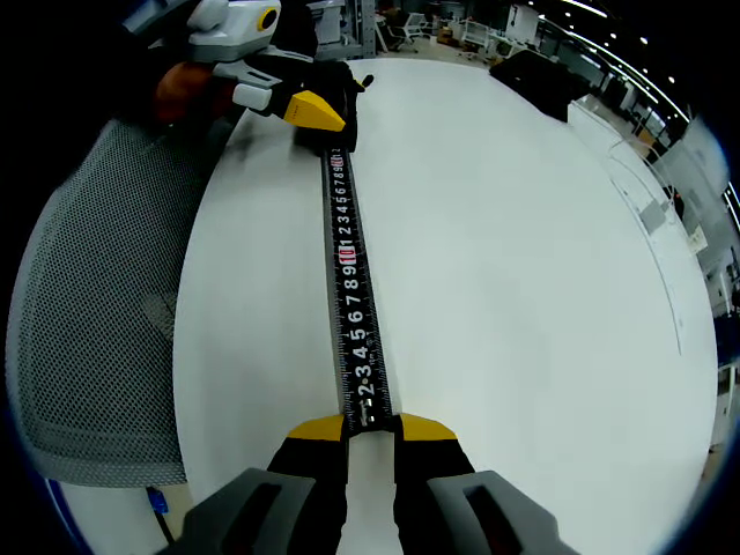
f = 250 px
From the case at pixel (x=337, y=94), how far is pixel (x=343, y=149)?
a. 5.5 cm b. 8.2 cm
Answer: a
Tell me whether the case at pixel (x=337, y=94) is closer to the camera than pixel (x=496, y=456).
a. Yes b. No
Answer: b
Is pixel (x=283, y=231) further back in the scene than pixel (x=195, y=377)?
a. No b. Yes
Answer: b
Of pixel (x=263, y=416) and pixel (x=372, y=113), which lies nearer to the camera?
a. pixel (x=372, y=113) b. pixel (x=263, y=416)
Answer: b
